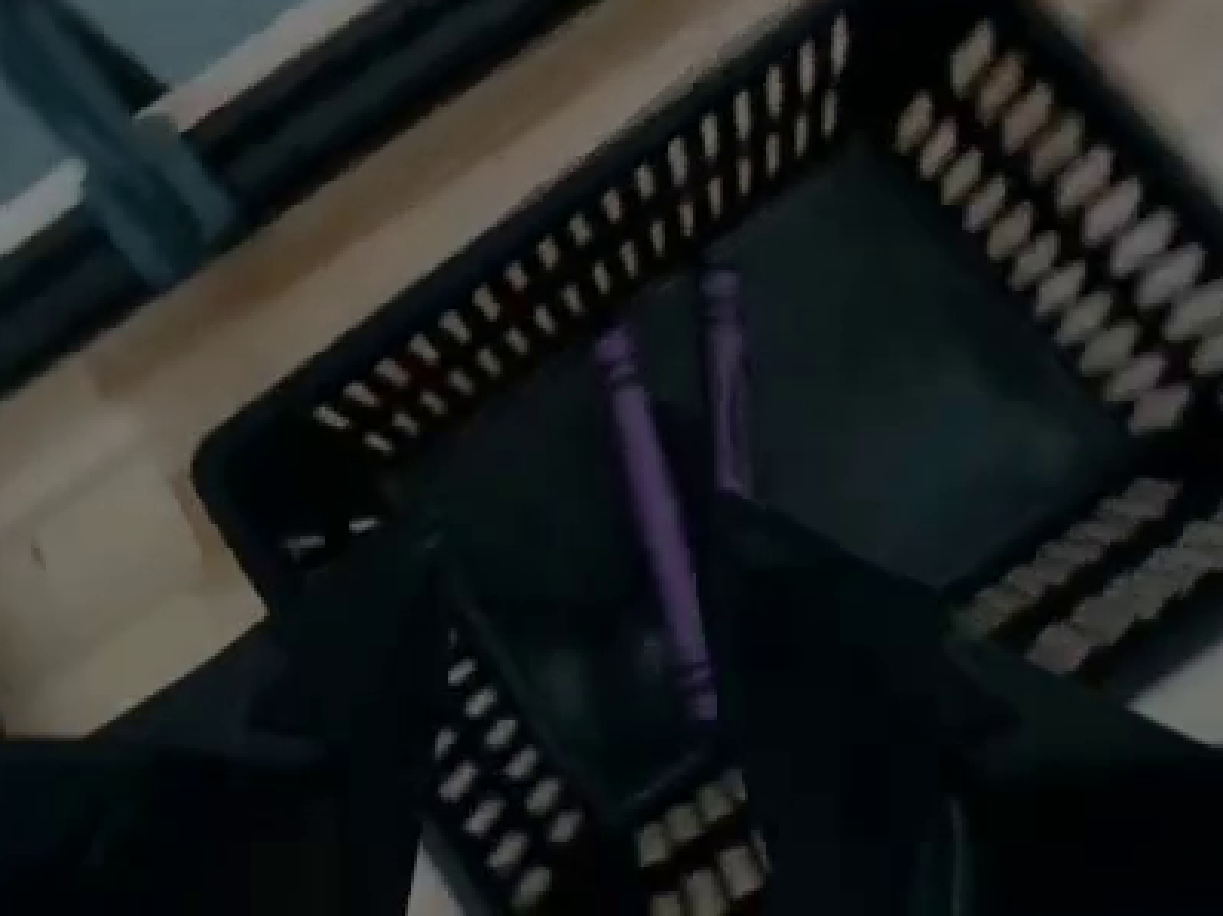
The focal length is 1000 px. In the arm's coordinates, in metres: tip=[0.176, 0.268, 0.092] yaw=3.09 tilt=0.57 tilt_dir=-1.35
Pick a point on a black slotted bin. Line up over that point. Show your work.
Black slotted bin: pixel (1080, 424)
Where the gripper would land: (636, 560)
Offset right in the picture: about 0.085 m
Offset up in the picture: about 0.024 m
Picture right, in the arm's axes = (cos(yaw), sin(yaw)) = (cos(3.09), sin(3.09)) = (-0.999, 0.052)
Picture up, in the arm's axes = (-sin(yaw), cos(yaw)) = (-0.052, -0.999)
Move = offset right * picture right + offset up * picture up = 0.085 * (-0.999, 0.052) + 0.024 * (-0.052, -0.999) = (-0.086, -0.020) m
Target = tip + move = (0.176, 0.268) + (-0.086, -0.020) = (0.090, 0.248) m
Distance to move = sqrt((-0.086)^2 + (-0.020)^2) = 0.088 m
Already lined up (within 0.02 m)? 0.088 >= 0.02, so no
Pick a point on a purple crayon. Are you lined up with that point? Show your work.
Purple crayon: pixel (651, 482)
Where the gripper would land: (636, 560)
Offset right in the picture: about 0.003 m
Offset up in the picture: about 0.015 m
Picture right, in the arm's axes = (cos(yaw), sin(yaw)) = (cos(3.09), sin(3.09)) = (-0.999, 0.052)
Picture up, in the arm's axes = (-sin(yaw), cos(yaw)) = (-0.052, -0.999)
Move = offset right * picture right + offset up * picture up = 0.003 * (-0.999, 0.052) + 0.015 * (-0.052, -0.999) = (-0.004, -0.015) m
Target = tip + move = (0.176, 0.268) + (-0.004, -0.015) = (0.172, 0.253) m
Distance to move = sqrt((-0.004)^2 + (-0.015)^2) = 0.016 m
Lined up (within 0.02 m)? 0.016 < 0.02, so yes
